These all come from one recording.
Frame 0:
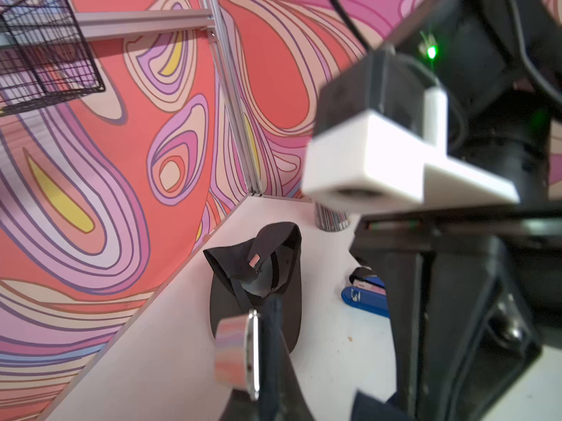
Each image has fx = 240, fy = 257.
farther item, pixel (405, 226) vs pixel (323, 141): Pixel (405, 226).
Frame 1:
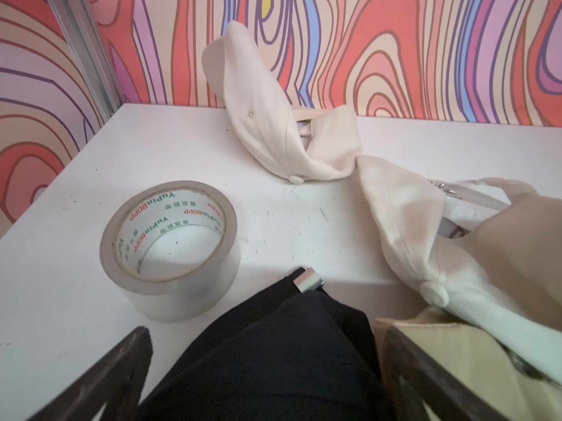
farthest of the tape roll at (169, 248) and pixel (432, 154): Pixel (432, 154).
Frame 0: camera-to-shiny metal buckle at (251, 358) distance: 2.8 inches.
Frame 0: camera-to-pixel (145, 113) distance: 18.5 inches.
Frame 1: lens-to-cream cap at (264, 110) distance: 8.0 inches.
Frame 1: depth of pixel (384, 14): 13.7 inches.
